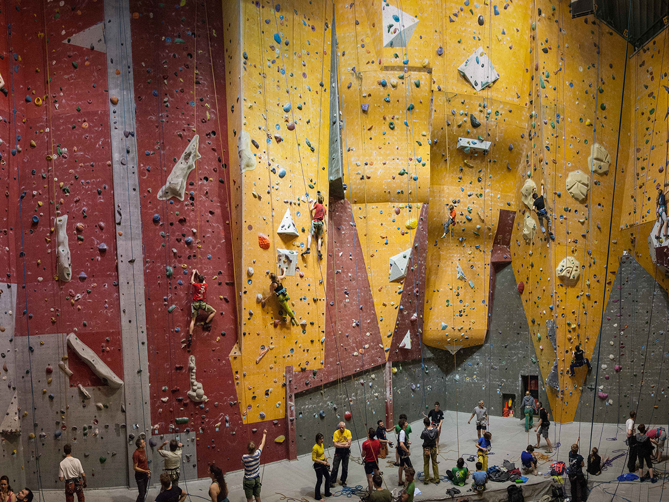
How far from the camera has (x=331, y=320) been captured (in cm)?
995

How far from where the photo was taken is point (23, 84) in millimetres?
7988

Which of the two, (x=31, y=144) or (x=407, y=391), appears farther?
(x=407, y=391)

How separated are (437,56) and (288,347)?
263 inches

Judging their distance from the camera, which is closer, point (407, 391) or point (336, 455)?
point (336, 455)

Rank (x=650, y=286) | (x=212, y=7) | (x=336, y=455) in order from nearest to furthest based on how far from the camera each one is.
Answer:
1. (x=336, y=455)
2. (x=212, y=7)
3. (x=650, y=286)

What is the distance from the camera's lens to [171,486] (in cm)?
587

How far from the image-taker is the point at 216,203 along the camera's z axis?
8628 mm

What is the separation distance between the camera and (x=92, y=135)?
313 inches

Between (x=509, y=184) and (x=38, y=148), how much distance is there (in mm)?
9279

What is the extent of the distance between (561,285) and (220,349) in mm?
6930

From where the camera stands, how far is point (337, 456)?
7.43 m

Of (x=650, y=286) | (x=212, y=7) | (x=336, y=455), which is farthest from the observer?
(x=650, y=286)

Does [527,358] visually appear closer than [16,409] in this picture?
No

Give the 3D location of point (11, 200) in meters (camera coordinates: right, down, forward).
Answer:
(-4.83, -0.76, 7.78)

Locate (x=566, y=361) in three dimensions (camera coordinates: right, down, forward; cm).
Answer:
(469, 223, 1081)

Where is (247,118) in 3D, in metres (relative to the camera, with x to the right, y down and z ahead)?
(-1.42, -2.15, 8.59)

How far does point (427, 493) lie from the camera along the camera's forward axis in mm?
7424

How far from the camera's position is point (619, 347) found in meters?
10.7

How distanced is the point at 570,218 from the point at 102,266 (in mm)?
8873

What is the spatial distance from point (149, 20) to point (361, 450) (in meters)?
8.17

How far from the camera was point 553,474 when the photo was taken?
802 cm

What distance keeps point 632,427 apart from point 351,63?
8.07m
